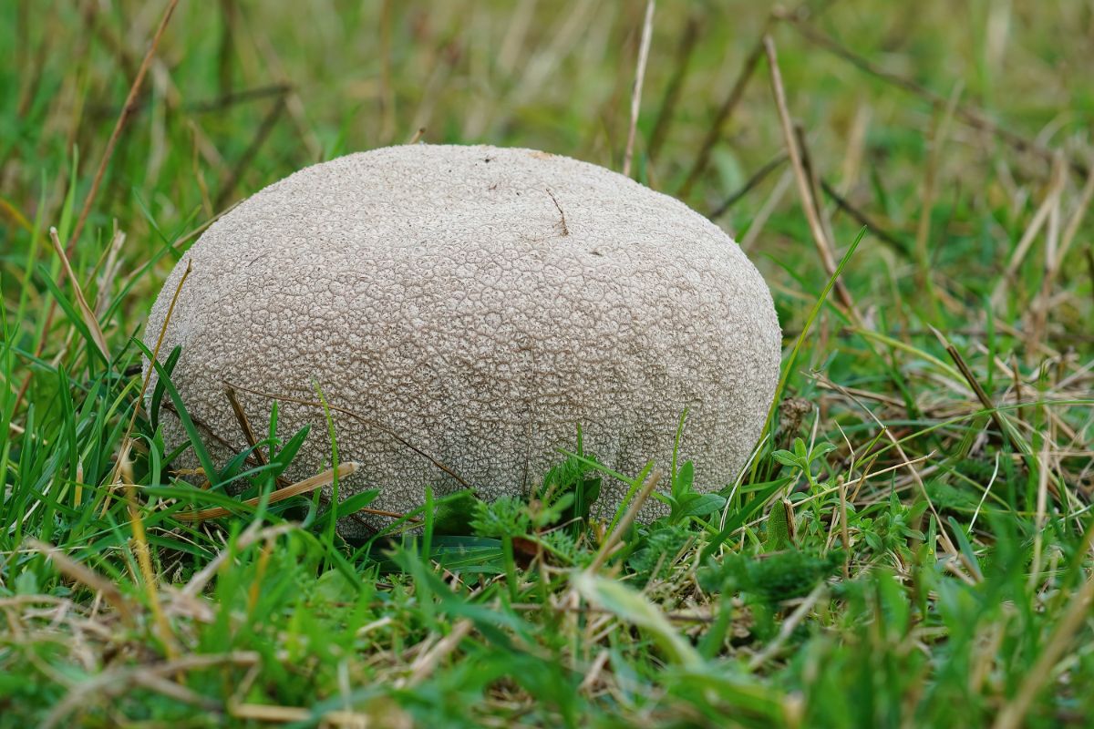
Looking at this photo, what's the depth of the dry plant stem at pixel [923, 92], in m? Return JSON. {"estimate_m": 0.489}
How long is the puffball mushroom at pixel [472, 323] in reality, in m? Return JSON. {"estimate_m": 0.121}
Which has more distance from the camera: the puffball mushroom at pixel [472, 323] or the green leaf at pixel [636, 614]? Return JSON. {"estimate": "puffball mushroom"}
